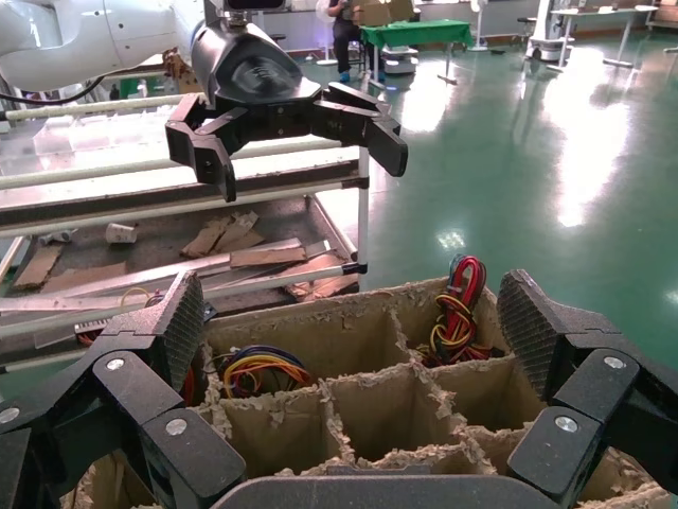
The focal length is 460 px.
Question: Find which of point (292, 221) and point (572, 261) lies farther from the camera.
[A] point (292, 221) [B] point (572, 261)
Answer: B

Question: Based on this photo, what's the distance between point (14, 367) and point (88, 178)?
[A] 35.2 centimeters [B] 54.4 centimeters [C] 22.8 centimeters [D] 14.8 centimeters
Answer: B

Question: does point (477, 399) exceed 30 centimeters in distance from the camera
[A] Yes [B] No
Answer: A

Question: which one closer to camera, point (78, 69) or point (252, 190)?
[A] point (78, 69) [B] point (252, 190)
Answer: A

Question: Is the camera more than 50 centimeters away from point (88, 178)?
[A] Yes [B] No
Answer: A

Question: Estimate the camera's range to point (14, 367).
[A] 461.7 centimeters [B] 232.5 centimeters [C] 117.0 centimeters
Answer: C

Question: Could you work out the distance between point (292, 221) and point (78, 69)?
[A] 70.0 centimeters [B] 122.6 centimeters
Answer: B

